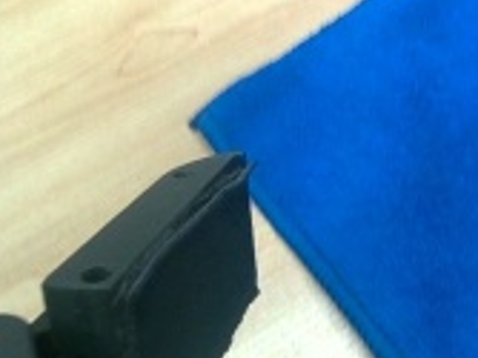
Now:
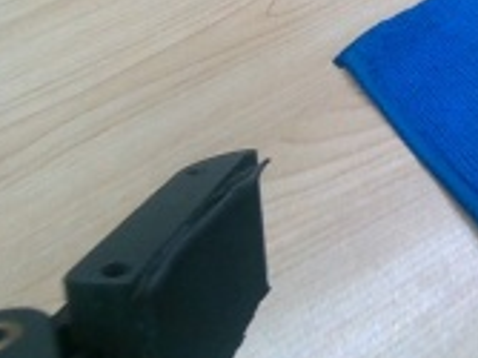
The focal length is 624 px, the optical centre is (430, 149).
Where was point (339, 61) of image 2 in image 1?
[193, 124]
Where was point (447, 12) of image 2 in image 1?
[314, 62]
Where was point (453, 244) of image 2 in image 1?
[307, 324]
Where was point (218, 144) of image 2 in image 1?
[56, 226]
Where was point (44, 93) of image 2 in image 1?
out of view
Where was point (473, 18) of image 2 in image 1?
[341, 68]
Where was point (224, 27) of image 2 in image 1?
[70, 90]
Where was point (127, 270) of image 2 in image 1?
on the gripper
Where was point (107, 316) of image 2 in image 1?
on the gripper
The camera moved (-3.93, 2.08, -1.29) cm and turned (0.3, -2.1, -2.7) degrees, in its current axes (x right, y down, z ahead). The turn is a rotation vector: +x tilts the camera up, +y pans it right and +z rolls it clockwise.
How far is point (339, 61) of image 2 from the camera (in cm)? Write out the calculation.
Match in image 1: (193, 124)
Lens distortion: small
With the camera's turn undone = (193, 124) rotated by (-0.3, 2.1, 2.7) degrees = (220, 117)
Parallax in x = 220 − 339 = -119 px
Pixels from centre = 220 − 430 = -210 px
Depth = (focal length × move right − pixels from centre × move ahead) / parallax = (624 × (-3.93) − (-210) × (-1.29)) / (-119) = (-2452.32 − 270.9) / (-119) = -2723.22 / (-119) = 22.9 cm
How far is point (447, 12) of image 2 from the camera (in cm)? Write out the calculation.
Match in image 1: (314, 62)
Lens distortion: small
With the camera's turn undone = (314, 62) rotated by (-0.3, 2.1, 2.7) degrees = (342, 61)
Parallax in x = 342 − 447 = -105 px
Pixels from centre = 342 − 430 = -88 px
Depth = (focal length × move right − pixels from centre × move ahead) / parallax = (624 × (-3.93) − (-88) × (-1.29)) / (-105) = (-2452.32 − 113.52) / (-105) = -2565.84 / (-105) = 24.4 cm
